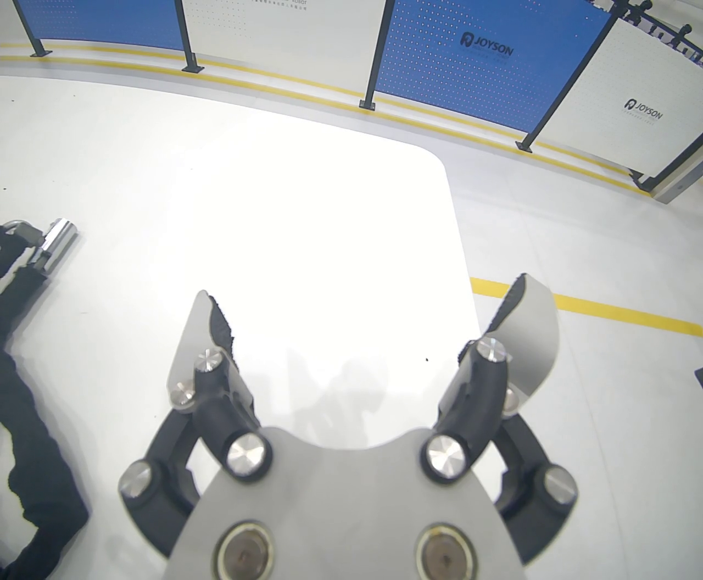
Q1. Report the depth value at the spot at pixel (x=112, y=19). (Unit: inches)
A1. About 65 in.

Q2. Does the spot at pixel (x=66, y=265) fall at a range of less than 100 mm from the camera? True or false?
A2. False.

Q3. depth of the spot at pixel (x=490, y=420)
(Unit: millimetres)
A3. About 65 mm.

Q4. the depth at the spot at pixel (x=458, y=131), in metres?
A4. About 1.94 m.

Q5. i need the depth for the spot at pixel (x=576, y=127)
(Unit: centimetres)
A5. About 175 cm.

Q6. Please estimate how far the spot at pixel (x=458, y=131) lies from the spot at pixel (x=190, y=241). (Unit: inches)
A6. About 88 in.

